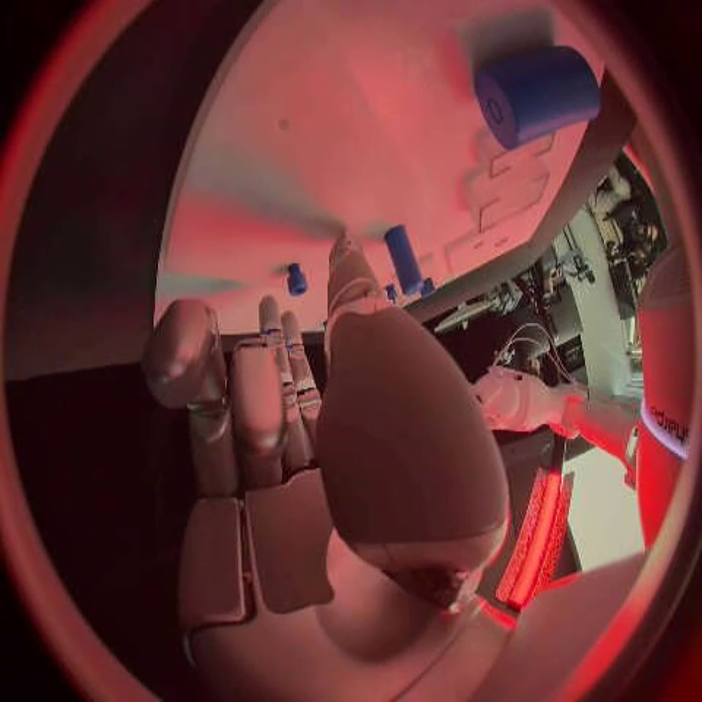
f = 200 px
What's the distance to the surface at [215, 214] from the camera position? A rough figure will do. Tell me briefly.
Around 67 mm.
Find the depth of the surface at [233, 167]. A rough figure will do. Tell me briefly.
The depth is 53 mm.
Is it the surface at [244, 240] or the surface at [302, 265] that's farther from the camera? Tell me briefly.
That's the surface at [302, 265].
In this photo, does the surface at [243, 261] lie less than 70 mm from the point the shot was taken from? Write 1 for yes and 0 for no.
0
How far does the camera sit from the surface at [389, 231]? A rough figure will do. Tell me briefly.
Somewhere near 121 mm.
